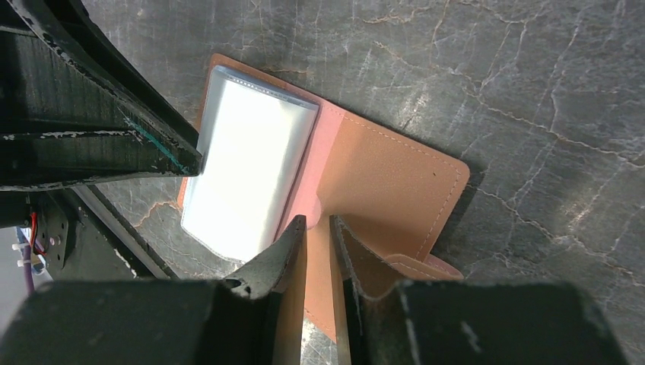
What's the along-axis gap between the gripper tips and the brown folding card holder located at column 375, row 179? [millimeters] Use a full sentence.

The forward distance from the fingertips along the approach axis to the brown folding card holder is 11 mm.

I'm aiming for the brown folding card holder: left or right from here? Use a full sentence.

To grasp the brown folding card holder, the jaws have to slide right.

